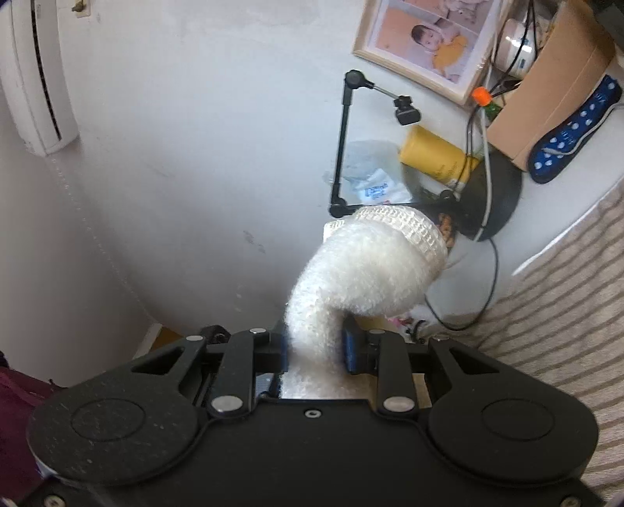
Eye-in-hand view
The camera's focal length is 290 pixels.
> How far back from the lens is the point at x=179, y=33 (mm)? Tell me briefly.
It's 483 millimeters away.
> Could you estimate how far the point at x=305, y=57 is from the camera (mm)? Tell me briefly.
485 millimeters from the camera.
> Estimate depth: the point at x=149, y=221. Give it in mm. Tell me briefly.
Approximately 1175 millimeters.
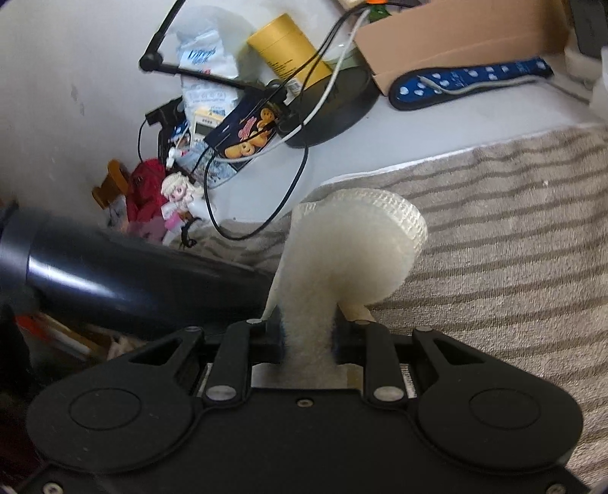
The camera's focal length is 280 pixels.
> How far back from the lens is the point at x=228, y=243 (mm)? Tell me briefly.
It's 313 millimeters away.
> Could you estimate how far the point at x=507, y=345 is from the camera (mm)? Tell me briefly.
105 millimeters from the camera.
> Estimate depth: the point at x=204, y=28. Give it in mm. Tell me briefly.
Approximately 278 millimeters.
